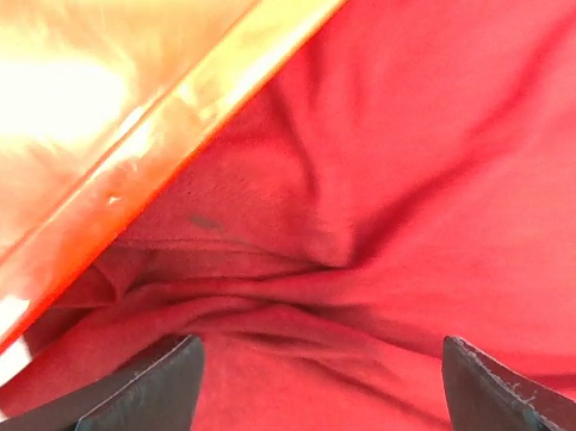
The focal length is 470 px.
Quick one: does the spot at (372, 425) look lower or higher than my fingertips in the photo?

Lower

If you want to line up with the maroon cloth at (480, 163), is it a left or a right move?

Right

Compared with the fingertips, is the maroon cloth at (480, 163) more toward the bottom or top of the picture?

Top

